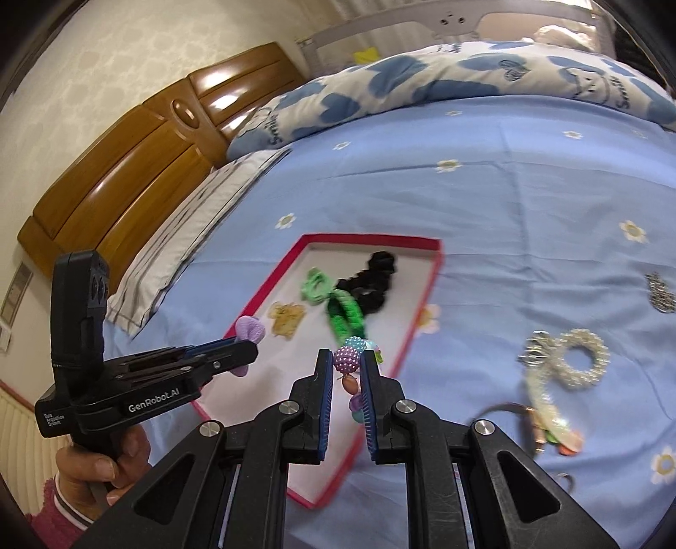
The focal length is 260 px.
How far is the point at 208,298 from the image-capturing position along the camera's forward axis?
0.433 metres

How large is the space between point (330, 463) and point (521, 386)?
173mm

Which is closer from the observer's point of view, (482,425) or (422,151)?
(482,425)

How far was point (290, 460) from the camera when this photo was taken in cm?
6.3

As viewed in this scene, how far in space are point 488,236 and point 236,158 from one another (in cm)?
98.4

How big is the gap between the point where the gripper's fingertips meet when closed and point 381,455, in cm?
6.8

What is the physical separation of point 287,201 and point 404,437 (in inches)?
21.71

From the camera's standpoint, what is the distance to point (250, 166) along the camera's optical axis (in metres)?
0.732

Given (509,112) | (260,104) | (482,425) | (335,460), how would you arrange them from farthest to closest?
(260,104), (509,112), (335,460), (482,425)

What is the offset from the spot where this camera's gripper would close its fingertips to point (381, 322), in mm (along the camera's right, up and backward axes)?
(38, 4, -135)

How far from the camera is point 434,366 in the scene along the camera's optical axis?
0.213 m

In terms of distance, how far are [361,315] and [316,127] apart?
2.627ft

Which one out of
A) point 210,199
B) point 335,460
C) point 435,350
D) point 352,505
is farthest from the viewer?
point 210,199

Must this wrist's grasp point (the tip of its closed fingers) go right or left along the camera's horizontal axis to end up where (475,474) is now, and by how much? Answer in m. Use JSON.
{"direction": "right", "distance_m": 0.034}

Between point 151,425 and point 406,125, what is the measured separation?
856mm

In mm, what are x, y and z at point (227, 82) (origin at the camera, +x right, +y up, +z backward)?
(-599, 1066, -919)

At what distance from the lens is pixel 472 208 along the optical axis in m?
0.312

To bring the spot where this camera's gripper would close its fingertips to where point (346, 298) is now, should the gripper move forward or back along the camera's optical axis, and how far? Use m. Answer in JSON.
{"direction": "forward", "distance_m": 0.136}

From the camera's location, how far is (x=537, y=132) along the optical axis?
35.9 centimetres

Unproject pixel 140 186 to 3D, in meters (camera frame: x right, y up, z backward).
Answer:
(-0.797, 0.404, -0.725)

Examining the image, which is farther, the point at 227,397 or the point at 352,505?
the point at 227,397

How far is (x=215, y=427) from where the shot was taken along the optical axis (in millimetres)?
62

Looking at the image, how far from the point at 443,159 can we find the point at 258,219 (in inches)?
16.05

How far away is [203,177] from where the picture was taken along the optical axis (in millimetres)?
940

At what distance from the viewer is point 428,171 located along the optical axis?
15.94 inches

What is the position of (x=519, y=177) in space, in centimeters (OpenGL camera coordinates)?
(27.2, 17.5, -30.9)

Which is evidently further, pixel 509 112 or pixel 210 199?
pixel 210 199
